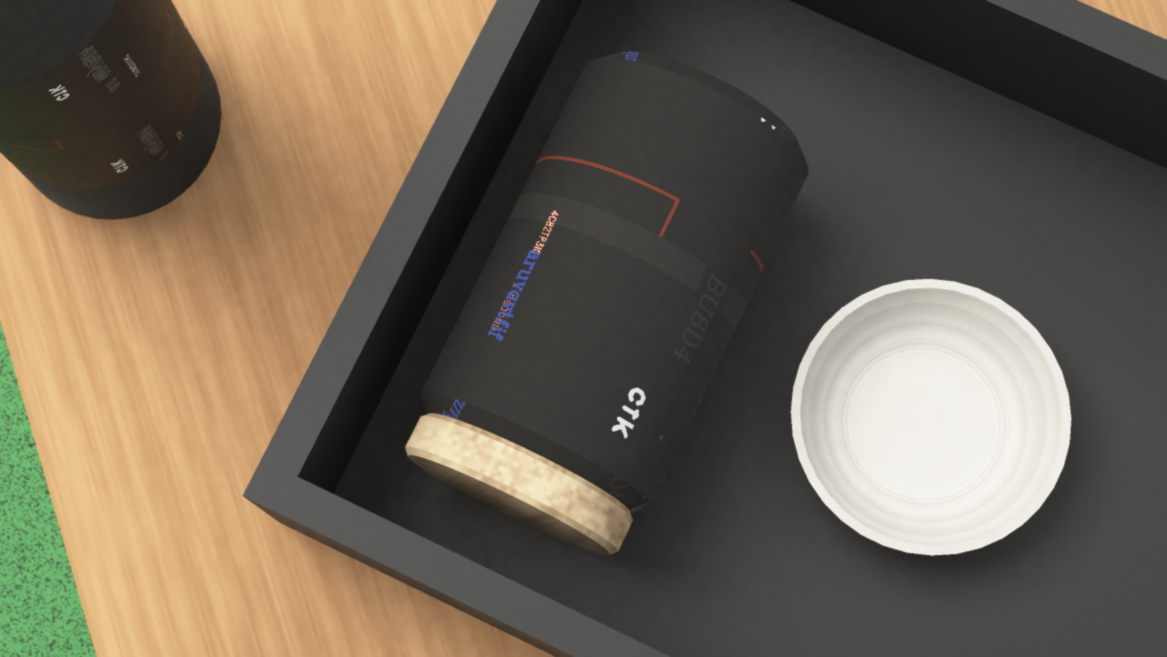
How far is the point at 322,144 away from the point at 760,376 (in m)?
0.18

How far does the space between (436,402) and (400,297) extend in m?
0.04

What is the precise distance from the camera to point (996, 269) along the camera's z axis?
729 millimetres

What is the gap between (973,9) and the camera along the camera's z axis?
0.69 m

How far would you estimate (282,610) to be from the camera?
0.71m

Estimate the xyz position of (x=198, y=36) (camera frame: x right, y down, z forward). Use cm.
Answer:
(-14.0, -10.6, 75.3)

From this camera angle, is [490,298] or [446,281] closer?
[490,298]

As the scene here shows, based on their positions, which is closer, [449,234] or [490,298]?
[490,298]

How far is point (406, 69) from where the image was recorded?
2.459ft

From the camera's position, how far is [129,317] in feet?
2.40

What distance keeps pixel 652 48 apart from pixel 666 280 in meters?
0.13

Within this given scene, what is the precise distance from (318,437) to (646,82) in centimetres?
15.3

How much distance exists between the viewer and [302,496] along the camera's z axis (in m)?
0.64

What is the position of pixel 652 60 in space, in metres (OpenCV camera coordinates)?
(0.022, -0.086, 0.666)

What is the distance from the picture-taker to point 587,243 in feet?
2.13

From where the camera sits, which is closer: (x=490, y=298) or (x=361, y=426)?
(x=490, y=298)

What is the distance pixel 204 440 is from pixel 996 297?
0.28 m

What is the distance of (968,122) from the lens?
74.0 cm

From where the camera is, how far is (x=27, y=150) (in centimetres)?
65.7

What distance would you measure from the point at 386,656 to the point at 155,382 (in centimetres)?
12.6

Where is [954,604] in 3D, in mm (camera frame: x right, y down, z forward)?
(126, 94, 706)
